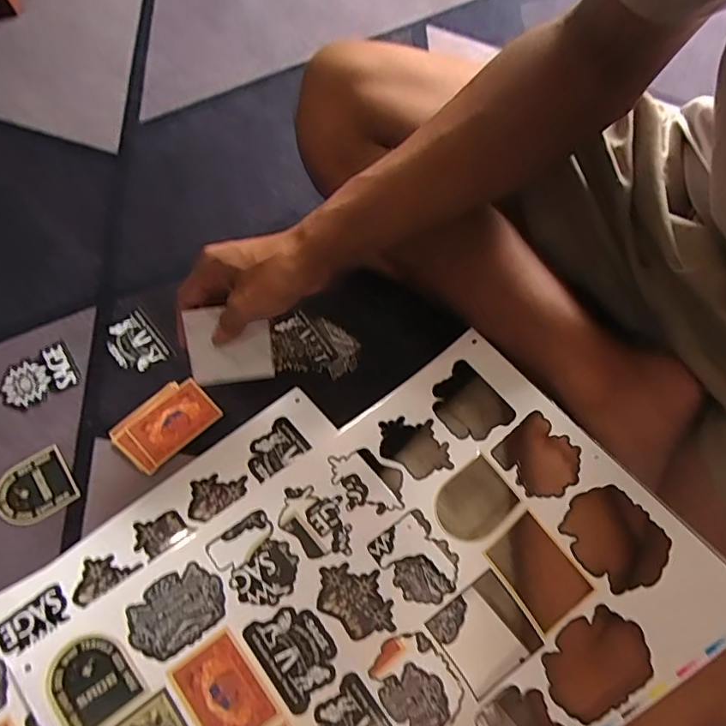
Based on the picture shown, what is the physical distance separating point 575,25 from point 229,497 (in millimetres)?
438

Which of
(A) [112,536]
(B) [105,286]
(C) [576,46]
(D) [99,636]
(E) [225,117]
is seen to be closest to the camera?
(C) [576,46]

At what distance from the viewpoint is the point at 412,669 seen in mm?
378

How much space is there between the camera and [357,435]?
466 mm

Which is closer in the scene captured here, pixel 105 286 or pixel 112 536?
pixel 112 536

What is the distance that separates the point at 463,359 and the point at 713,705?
32.8 cm

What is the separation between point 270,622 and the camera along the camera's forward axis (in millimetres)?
399

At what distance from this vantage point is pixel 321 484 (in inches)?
17.56

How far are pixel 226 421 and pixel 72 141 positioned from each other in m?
0.435

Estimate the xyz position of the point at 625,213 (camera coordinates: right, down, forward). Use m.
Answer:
(0.224, -0.123, 0.425)

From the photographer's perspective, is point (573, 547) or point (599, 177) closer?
point (573, 547)

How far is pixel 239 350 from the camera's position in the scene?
18.56 inches

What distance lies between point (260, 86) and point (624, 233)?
51.4cm

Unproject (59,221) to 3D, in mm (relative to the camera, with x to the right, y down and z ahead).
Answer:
(-362, -162, 674)

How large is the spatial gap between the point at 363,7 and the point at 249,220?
0.360 metres

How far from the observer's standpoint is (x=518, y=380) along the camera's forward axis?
44.2cm

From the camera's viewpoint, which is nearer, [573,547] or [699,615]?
[699,615]

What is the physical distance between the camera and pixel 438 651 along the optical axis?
382mm

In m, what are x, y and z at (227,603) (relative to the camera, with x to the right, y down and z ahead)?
(-0.112, 0.203, 0.406)

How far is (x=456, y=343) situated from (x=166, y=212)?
0.396 metres

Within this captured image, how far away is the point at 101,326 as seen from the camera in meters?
0.571

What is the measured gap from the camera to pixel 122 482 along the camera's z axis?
1.598 feet

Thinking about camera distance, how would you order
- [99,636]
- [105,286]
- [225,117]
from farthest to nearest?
[225,117]
[105,286]
[99,636]
